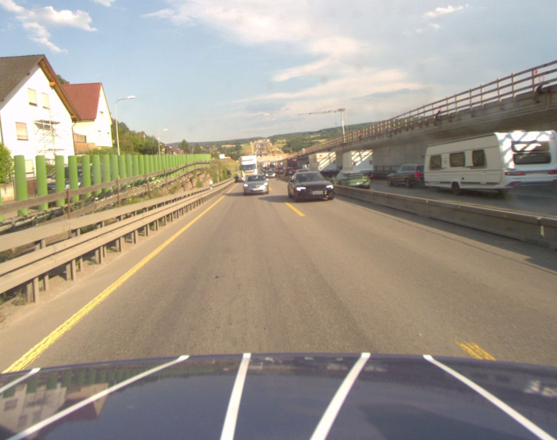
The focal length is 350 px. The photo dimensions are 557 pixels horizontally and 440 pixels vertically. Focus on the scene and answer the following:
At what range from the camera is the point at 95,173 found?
31.4ft

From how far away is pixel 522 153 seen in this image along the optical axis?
1345cm

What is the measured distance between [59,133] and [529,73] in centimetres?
3410

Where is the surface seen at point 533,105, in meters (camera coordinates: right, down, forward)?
(13.28, -6.13, 19.22)

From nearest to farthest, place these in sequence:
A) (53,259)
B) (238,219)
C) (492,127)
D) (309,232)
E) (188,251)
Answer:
(53,259) → (188,251) → (309,232) → (238,219) → (492,127)

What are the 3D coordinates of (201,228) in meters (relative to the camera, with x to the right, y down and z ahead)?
(-2.50, 0.26, 11.10)

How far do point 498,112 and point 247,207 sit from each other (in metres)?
16.5

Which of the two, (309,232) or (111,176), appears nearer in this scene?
(309,232)

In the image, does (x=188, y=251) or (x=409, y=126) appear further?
(x=409, y=126)

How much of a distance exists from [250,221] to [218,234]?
249 cm

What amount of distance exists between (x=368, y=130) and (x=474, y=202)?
31394 millimetres

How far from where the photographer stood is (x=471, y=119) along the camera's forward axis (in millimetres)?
24475

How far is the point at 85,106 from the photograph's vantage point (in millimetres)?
41547

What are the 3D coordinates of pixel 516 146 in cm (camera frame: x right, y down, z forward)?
(852, -275, 1337)

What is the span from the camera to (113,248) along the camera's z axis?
7.02 meters

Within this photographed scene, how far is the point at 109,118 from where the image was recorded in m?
47.3

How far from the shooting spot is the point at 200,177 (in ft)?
83.5

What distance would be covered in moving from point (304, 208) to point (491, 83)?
15.8 meters

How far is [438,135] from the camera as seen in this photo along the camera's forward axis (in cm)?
2938

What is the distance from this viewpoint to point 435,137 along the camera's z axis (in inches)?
1204

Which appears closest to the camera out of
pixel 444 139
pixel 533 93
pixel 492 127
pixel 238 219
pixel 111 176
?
pixel 111 176

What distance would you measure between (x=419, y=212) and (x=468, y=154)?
6565mm

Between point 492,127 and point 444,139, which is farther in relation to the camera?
point 444,139
